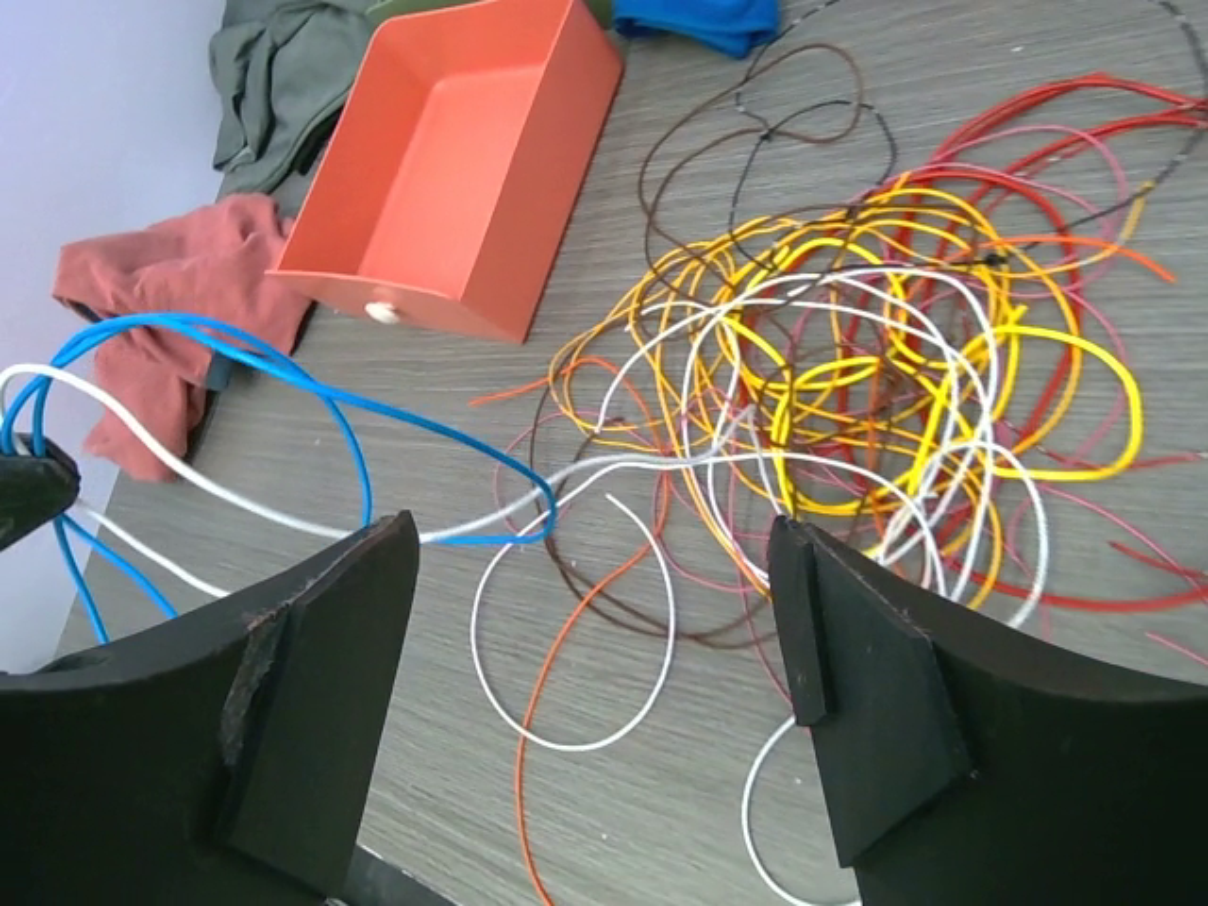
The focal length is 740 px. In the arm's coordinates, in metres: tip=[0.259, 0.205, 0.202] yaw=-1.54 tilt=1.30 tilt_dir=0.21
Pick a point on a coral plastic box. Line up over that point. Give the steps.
Coral plastic box: at (450, 174)
Spot straight below the gripper: (847, 643)
Error right in the image ≈ -0.230 m
Error up in the image ≈ 0.328 m
Image right, in the arm's axes = (cos(yaw), sin(yaw)) = (cos(-1.54), sin(-1.54)) = (0.031, -1.000)
Image up, in the arm's axes = (-sin(yaw), cos(yaw)) = (1.000, 0.031)
Move = error right × image right + error up × image up = -0.230 × (0.031, -1.000) + 0.328 × (1.000, 0.031) = (0.321, 0.240) m
Goal = tip + move = (0.259, 0.205) + (0.321, 0.240) = (0.580, 0.445) m
Distance to move = √(0.321² + 0.240²) = 0.401 m
Lined up before the move (within 0.02 m)? 0.401 ≥ 0.02, so no
